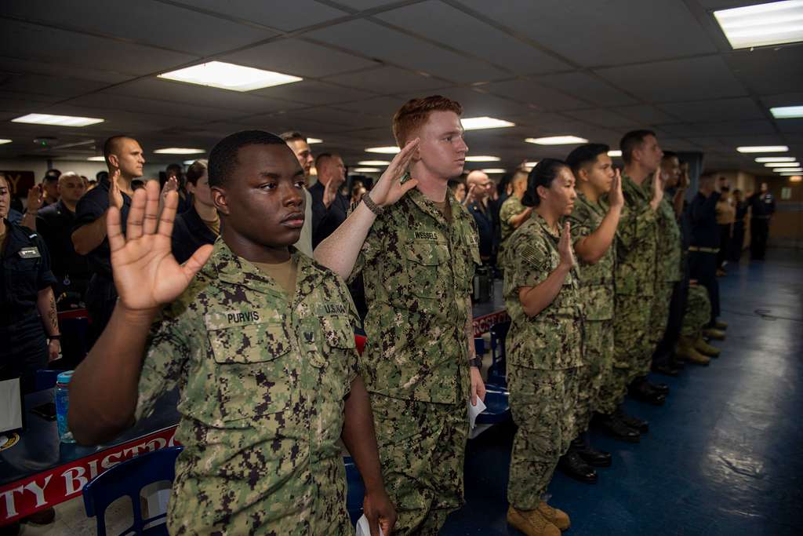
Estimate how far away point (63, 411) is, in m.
1.621
